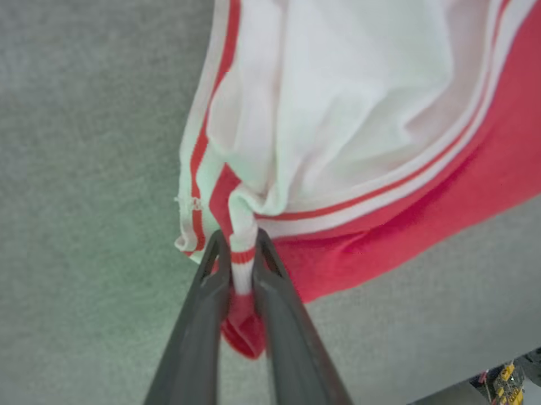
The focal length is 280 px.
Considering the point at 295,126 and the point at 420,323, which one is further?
the point at 420,323

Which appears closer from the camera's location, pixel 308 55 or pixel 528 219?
pixel 308 55

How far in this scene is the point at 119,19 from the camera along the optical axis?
0.080 meters

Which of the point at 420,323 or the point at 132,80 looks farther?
the point at 420,323

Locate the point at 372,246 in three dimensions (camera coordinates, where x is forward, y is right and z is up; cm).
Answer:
(12.5, 4.4, -1.9)

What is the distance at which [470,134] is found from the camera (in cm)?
11.8

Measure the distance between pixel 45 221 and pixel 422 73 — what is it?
151mm

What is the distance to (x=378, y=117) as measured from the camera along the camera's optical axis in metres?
0.103

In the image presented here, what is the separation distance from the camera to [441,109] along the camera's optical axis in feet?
0.368

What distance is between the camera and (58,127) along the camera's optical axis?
0.274 feet

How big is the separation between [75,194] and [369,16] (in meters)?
0.123

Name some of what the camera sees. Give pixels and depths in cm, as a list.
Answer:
- garment [361,129]: 10.1 cm

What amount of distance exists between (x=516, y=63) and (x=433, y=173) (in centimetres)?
5.7

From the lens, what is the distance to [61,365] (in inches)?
4.44

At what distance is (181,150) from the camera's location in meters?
0.094

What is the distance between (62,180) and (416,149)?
135 millimetres

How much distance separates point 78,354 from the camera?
4.44 inches

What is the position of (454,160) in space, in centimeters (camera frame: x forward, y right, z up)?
(12.0, 7.6, 1.8)
